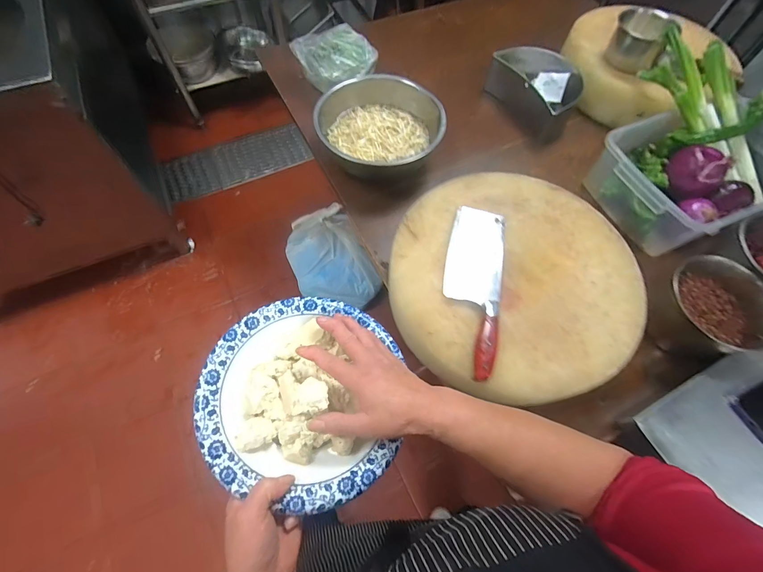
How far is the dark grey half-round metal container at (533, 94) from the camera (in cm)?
85.5
